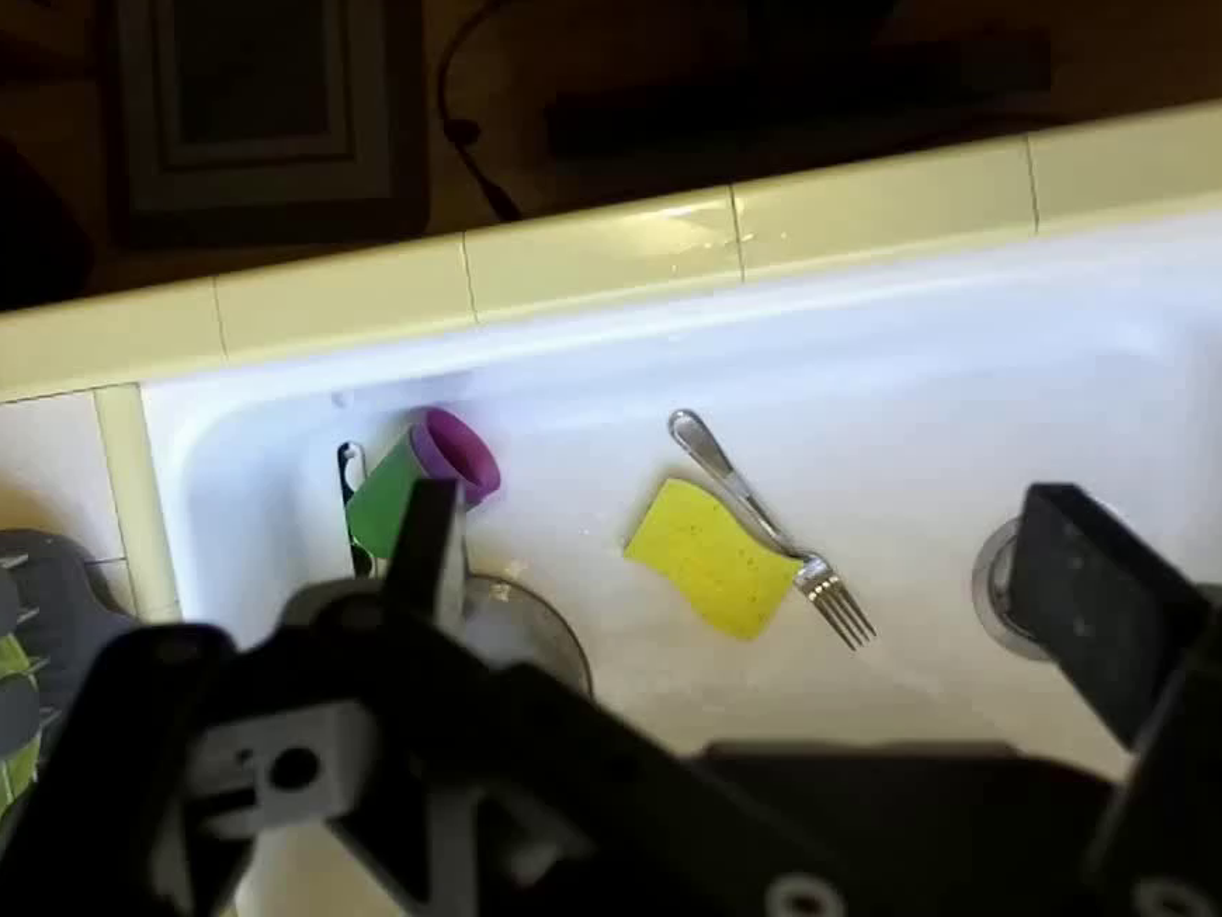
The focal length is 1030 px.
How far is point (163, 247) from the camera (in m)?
1.55
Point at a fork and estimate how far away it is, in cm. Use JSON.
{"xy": [823, 589], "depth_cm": 75.6}
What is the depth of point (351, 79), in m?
1.50
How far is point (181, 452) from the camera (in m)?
0.67
